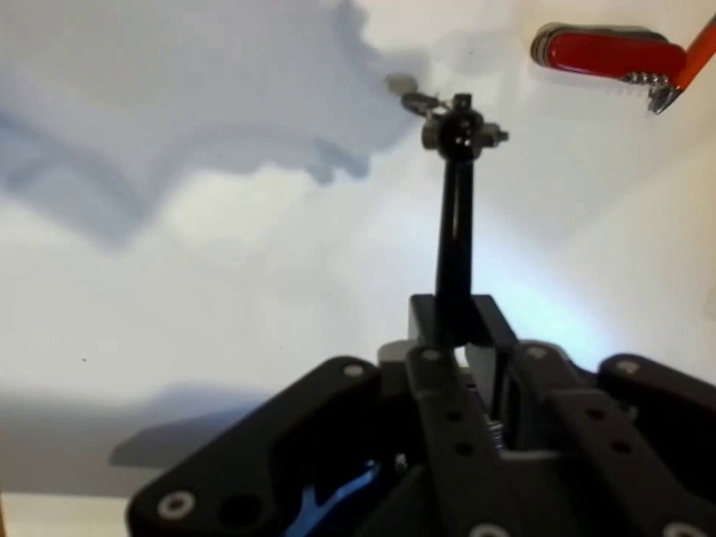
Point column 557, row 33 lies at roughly 26 cm from the camera.
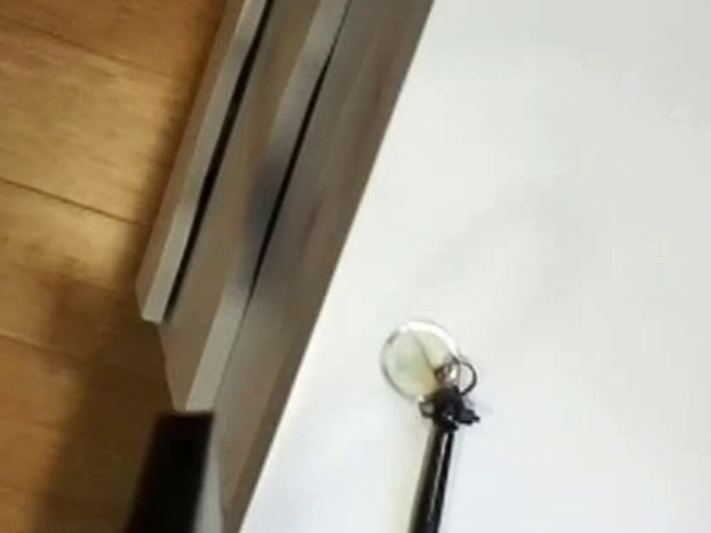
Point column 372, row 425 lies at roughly 53 cm from the camera.
